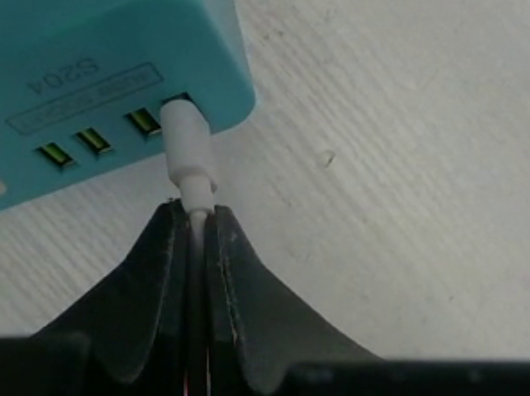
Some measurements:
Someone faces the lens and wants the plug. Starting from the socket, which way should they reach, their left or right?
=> Left.
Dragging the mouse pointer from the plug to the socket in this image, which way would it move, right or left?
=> Left.
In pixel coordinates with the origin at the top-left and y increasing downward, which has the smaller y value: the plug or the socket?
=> The socket.
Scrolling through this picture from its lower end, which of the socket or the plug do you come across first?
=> The plug.
